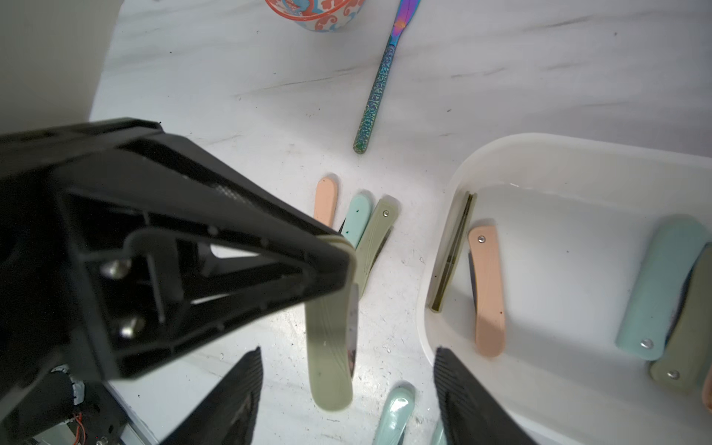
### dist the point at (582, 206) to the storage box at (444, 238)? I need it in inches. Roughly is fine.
5 inches

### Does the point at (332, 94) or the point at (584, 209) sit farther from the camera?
the point at (332, 94)

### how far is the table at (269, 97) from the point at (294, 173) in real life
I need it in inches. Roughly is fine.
4 inches

